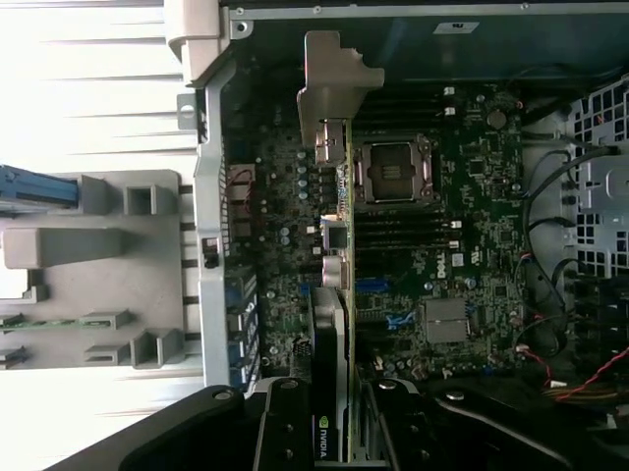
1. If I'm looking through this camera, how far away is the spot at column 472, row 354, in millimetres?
411
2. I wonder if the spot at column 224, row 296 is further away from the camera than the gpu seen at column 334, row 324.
Yes
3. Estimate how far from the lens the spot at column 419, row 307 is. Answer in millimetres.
405
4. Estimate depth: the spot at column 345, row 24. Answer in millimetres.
263
